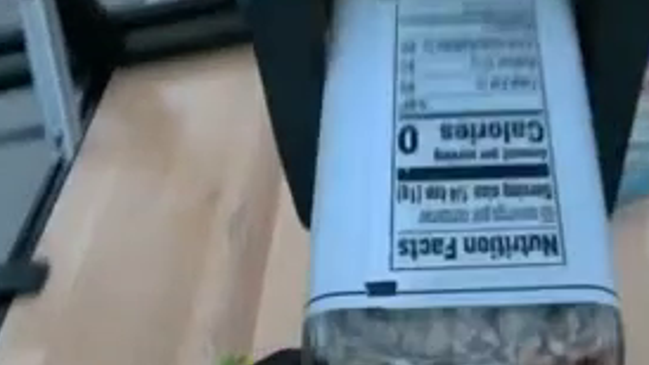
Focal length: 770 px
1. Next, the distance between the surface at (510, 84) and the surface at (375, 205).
1.1 in
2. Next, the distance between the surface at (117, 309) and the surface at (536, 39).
17.4 in
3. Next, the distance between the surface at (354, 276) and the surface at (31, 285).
19.6 in
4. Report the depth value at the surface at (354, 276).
3.8 in
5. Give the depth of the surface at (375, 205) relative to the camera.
4.0 in
